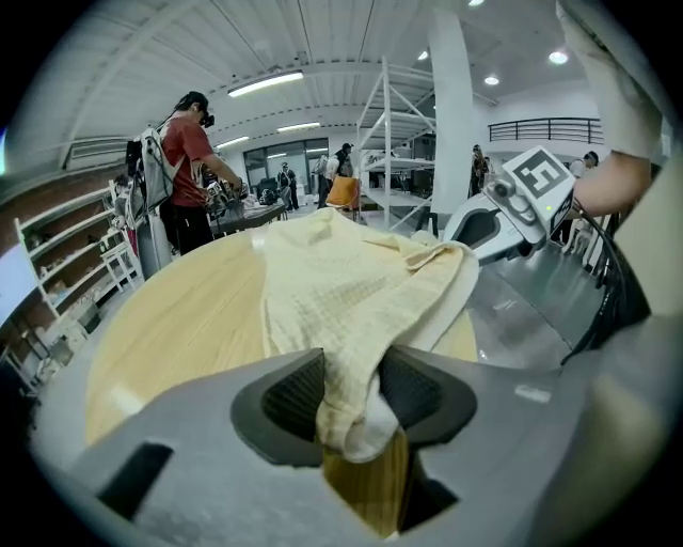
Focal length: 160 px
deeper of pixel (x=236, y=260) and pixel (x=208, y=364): pixel (x=236, y=260)
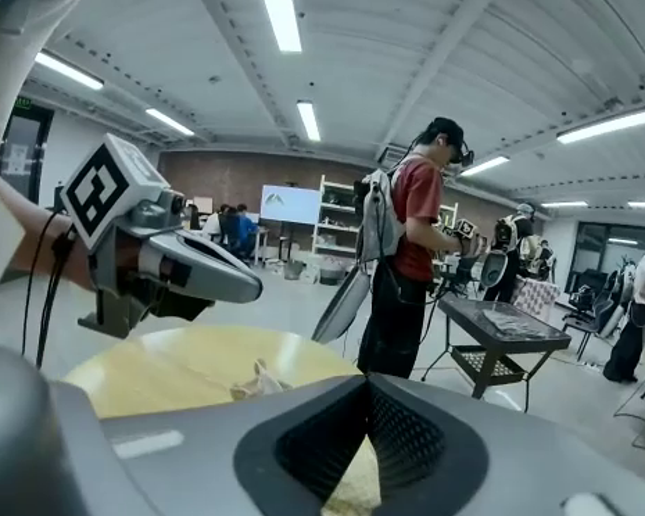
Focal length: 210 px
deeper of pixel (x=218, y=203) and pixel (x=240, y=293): pixel (x=218, y=203)
